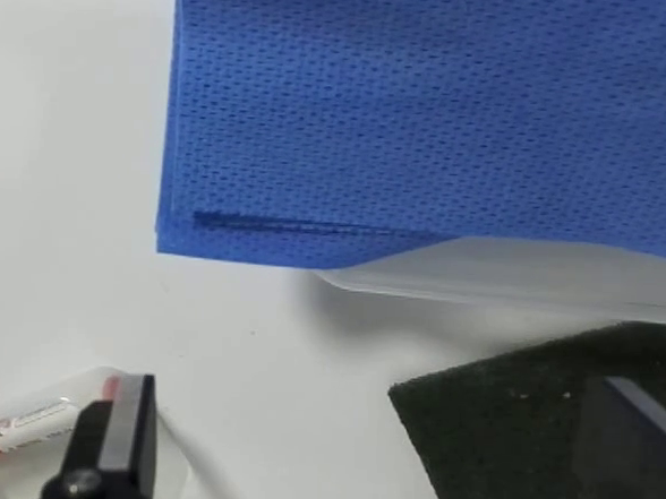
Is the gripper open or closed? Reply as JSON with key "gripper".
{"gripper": "open"}
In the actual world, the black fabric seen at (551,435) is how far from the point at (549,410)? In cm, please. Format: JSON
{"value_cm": 1.2}
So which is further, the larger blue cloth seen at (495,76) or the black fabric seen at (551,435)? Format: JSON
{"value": "black fabric"}
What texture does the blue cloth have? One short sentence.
It is covered in small, regularly spaced dimples.
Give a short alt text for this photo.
Blue cloth and dark pad on white surface
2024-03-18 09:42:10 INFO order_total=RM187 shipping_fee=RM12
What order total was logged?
RM187
